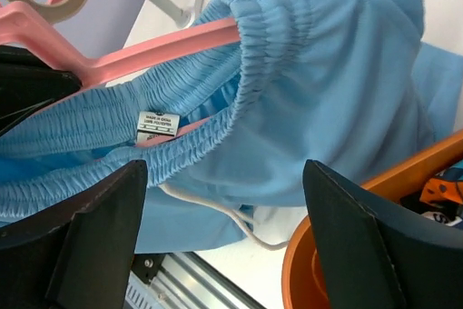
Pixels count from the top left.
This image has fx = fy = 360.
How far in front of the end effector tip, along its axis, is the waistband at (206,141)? 57 millimetres
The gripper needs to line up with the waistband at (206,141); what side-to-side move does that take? left: 12 millimetres
